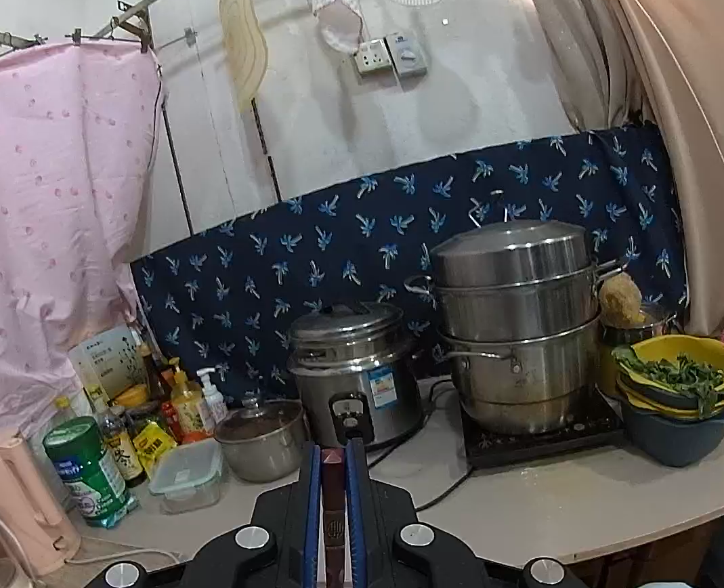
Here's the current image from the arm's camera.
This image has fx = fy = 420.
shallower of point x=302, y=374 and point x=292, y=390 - Point x=302, y=374.
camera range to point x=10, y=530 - 409 millimetres.
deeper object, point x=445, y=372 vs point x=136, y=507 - Point x=445, y=372.
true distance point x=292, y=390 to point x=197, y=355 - 298 millimetres.
